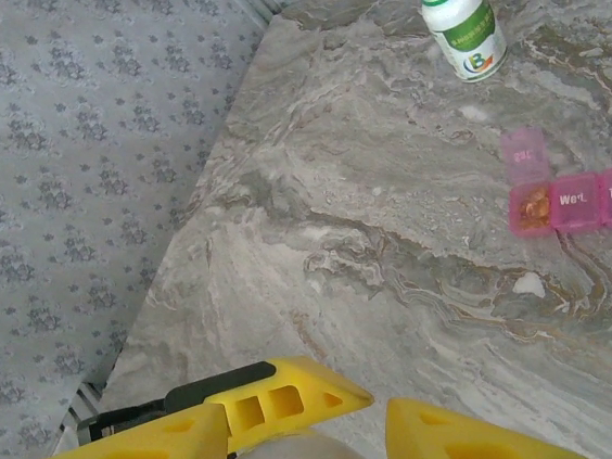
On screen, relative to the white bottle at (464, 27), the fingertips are lower.
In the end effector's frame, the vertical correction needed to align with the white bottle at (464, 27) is 9.9 centimeters up.
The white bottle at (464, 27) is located 37.5 centimeters from the end effector's fingertips.
